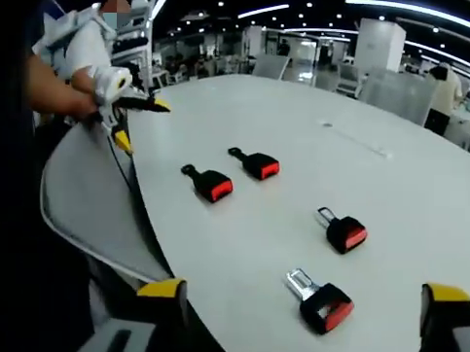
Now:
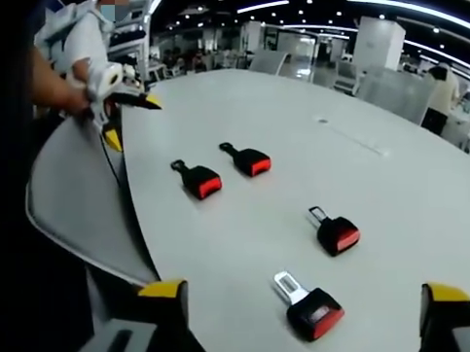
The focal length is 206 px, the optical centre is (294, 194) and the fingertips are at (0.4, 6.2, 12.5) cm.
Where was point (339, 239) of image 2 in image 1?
[347, 237]
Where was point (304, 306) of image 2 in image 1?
[315, 301]
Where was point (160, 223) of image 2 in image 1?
[173, 224]
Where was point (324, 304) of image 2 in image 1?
[335, 298]
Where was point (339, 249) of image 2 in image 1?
[347, 247]
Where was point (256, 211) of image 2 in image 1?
[267, 213]
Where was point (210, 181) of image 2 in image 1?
[221, 184]
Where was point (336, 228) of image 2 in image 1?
[344, 227]
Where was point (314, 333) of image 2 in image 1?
[326, 326]
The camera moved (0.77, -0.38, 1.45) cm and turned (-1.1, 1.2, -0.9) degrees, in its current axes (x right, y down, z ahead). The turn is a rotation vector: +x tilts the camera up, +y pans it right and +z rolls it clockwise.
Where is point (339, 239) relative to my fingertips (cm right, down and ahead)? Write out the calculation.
In image 1: (347, 237)
Lens distortion: small
Corrected for the turn = (347, 237) rotated by (1.1, -1.2, 0.9) degrees = (342, 233)
Shift in y = 233 - 239 = -6 px, too small to triangulate
Estimated depth ~ 26.6 cm
Right of the camera ~ 5.9 cm
Down from the camera ~ 6.0 cm
From the fingertips = (right, down, depth) - fingertips = (5.9, 6.0, 26.6) - (0.4, 6.2, 12.5) = (5.5, -0.2, 14.1) cm
Would closing now pinch that exact spot? no
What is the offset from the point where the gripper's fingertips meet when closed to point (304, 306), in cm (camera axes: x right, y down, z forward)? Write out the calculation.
In image 1: (315, 301)
Lens distortion: too large to triangulate
Estimated depth ~ 19.4 cm
Right of the camera ~ 1.0 cm
Down from the camera ~ 11.8 cm
From the fingertips = (right, down, depth) - fingertips = (1.0, 11.8, 19.4) - (0.4, 6.2, 12.5) = (0.6, 5.6, 6.9) cm
Would closing now pinch that exact spot? no
